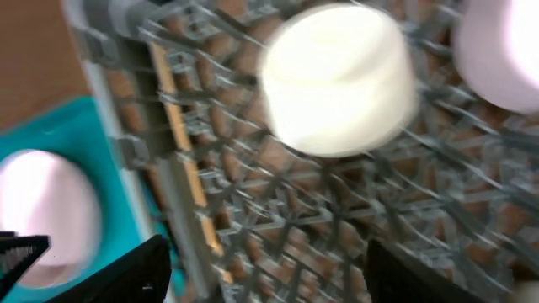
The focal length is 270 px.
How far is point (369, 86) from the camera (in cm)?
16.6
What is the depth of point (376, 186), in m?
0.29
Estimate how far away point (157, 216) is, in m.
0.27
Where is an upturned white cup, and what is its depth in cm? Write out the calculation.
Pixel: (338, 80)
Opposite edges: (263, 97), (410, 63)
Apparent span = sqrt((410 - 263)^2 + (97 - 63)^2) = 151 px
Actual span ≈ 10.1 cm
Depth = focal length * actual span / apparent span = 270 * 10.1 / 151 = 18.1 cm
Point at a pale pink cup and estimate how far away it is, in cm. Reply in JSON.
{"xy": [505, 50], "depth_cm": 17.3}
